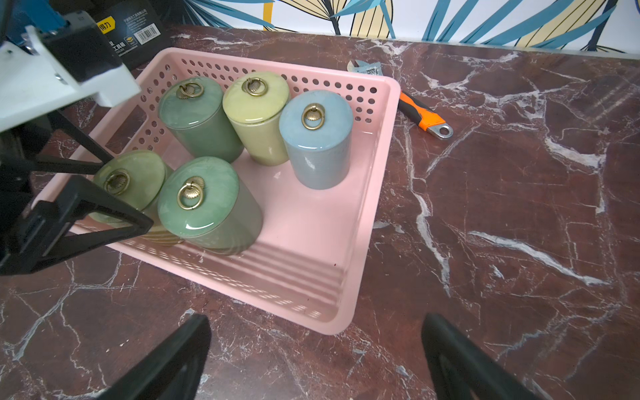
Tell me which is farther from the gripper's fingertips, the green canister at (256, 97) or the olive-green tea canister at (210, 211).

The green canister.

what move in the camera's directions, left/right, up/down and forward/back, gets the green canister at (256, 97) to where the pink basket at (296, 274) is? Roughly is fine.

4 centimeters right; 19 centimeters down; 1 centimeter forward.

